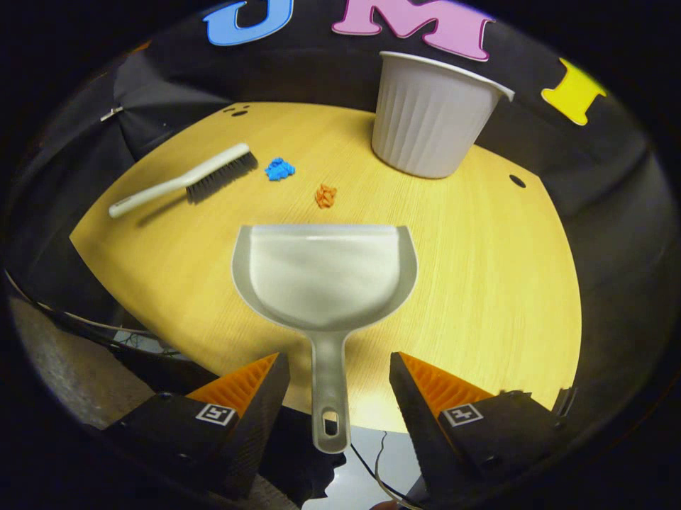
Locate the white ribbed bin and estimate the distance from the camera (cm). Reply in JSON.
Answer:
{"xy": [432, 116], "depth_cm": 24.9}

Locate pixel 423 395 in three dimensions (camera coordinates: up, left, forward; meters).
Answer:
(-0.077, -0.040, 0.084)

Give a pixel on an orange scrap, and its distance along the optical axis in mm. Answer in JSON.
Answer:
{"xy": [325, 195], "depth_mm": 305}

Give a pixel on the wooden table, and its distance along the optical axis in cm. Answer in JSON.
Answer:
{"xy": [496, 283], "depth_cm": 26.3}

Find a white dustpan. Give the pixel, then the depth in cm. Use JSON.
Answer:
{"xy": [325, 272], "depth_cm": 25.6}

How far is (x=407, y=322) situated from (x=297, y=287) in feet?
0.427

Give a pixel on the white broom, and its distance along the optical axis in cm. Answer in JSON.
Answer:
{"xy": [188, 180], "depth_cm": 26.7}

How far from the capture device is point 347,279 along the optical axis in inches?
9.95

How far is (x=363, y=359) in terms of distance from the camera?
20.8cm

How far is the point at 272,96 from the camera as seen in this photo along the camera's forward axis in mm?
567

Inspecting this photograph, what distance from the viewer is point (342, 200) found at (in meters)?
0.327

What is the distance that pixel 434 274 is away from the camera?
0.268m

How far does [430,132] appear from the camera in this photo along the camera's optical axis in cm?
27.5

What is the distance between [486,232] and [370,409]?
330 millimetres

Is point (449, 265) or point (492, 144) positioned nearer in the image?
point (449, 265)

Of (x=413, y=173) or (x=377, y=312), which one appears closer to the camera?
(x=377, y=312)

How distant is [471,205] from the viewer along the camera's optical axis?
342 millimetres

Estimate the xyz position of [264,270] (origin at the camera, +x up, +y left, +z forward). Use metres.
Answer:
(-0.020, 0.088, 0.251)

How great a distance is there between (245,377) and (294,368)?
0.362 feet

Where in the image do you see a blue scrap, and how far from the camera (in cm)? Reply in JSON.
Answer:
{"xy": [279, 169], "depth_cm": 33.7}

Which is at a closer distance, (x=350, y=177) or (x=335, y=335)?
(x=335, y=335)

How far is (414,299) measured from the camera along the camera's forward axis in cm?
24.9

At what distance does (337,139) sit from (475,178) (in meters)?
0.309
